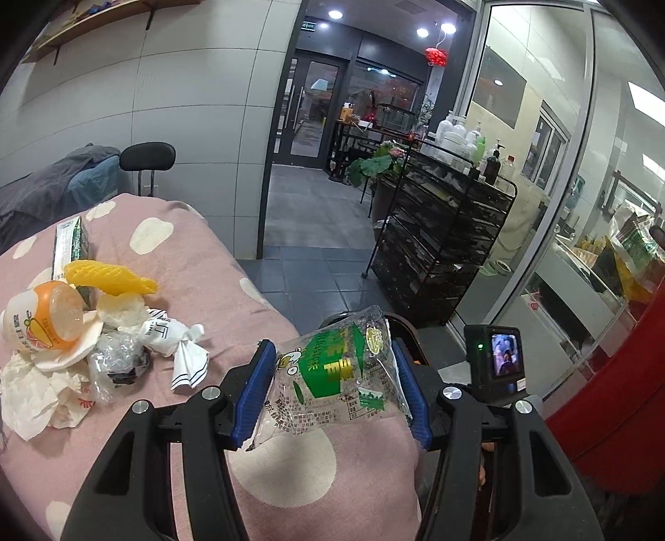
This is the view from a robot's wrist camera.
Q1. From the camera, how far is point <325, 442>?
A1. I'd say 0.147 m.

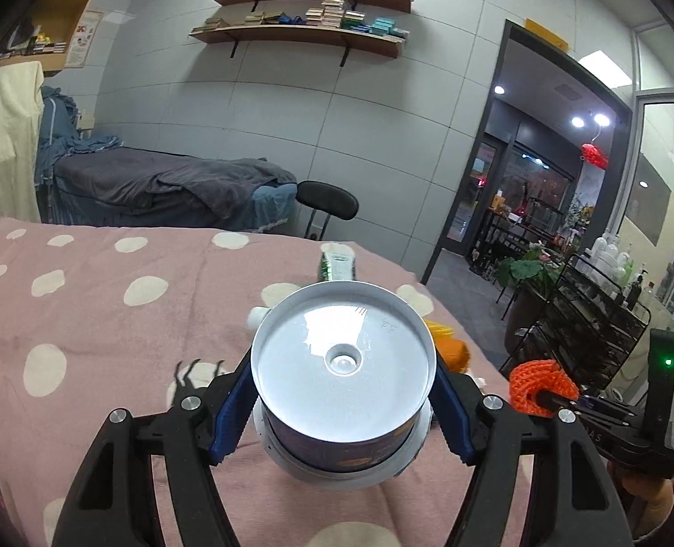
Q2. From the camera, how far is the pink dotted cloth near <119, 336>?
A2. I'd say 0.234 m.

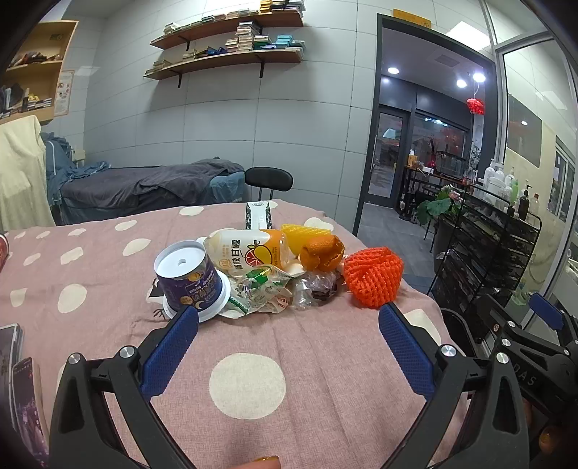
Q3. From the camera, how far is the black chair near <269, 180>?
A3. I'd say 1.329 m.

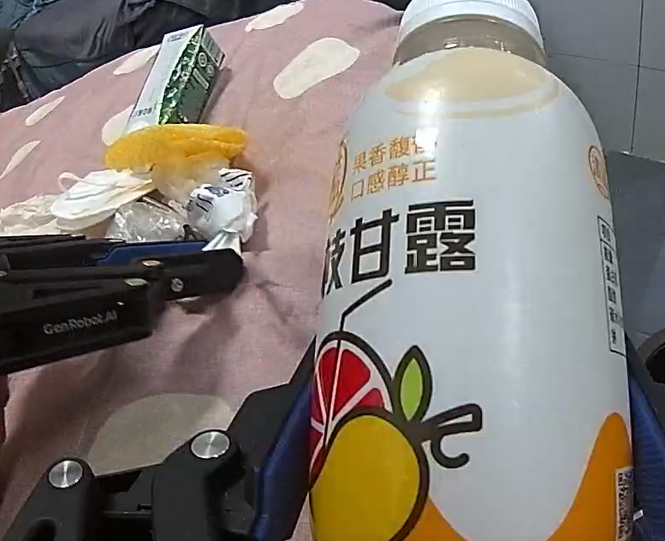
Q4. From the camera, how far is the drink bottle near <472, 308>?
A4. I'd say 0.077 m.

